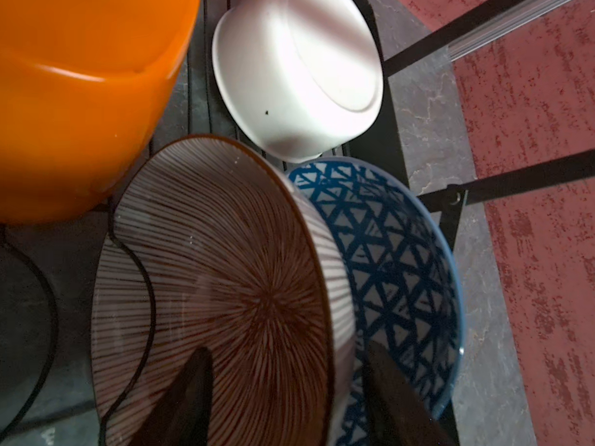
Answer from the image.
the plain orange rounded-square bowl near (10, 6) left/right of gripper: left
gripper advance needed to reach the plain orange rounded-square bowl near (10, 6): 6 mm
